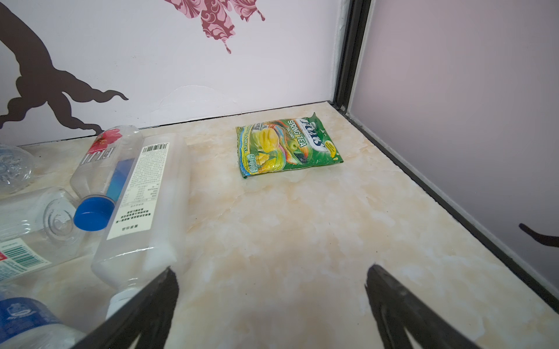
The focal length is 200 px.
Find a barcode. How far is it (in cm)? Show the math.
Position in the image: (162, 146)
Edges: (143, 149), (166, 145)
Span in the image = √((166 - 143)² + (149 - 145)²) = 23 px
True span ≈ 2.8 cm
Depth = focal length · true span / span in the image = 200 · 2.8 / 23 = 24.3 cm
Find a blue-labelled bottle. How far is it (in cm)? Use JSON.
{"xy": [97, 181], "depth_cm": 22.5}
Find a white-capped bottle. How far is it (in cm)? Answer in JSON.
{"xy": [142, 241], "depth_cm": 15.5}
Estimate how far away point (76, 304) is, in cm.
17.5
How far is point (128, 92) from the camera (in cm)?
40.9
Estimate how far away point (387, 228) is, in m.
0.22
